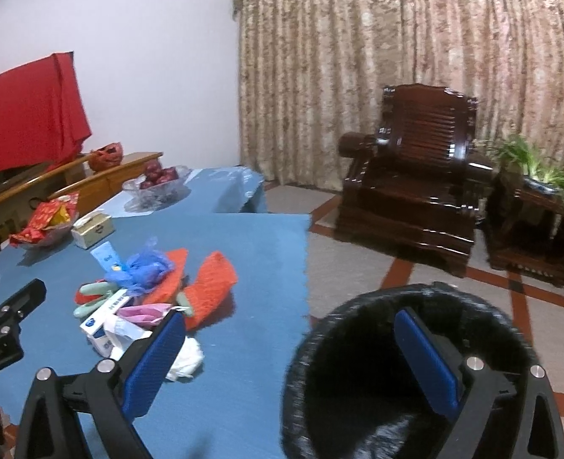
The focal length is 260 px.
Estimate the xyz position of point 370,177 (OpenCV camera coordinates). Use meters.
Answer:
(0.520, -0.311, 1.443)

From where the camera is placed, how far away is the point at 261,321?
0.36 metres

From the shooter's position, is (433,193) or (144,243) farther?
(433,193)

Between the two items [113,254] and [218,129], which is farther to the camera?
[218,129]

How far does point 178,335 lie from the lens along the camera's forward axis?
0.342ft

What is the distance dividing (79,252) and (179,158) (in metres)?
1.74

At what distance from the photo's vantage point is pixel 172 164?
2.09 metres

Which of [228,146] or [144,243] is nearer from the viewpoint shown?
[144,243]

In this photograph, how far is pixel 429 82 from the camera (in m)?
1.45

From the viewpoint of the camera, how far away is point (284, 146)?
247.8 centimetres

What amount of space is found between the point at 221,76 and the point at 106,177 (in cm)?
164.6

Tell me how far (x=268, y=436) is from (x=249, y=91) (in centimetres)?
284.1

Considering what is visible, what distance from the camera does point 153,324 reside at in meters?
0.29

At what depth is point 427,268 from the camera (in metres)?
1.23

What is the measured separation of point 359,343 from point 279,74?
2.48 meters

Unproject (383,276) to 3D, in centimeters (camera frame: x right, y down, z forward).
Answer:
(50.6, 23.4, 120.6)

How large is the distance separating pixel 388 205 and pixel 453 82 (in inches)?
46.31

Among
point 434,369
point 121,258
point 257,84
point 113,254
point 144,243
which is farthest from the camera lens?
point 257,84

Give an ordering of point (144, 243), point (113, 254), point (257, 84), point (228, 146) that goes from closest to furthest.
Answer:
point (113, 254) < point (144, 243) < point (257, 84) < point (228, 146)

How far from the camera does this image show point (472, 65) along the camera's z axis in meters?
1.21

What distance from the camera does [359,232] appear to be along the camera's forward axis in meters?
1.44

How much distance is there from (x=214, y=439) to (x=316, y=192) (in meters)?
2.28

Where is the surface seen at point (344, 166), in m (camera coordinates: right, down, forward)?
(0.559, -0.574, 2.246)
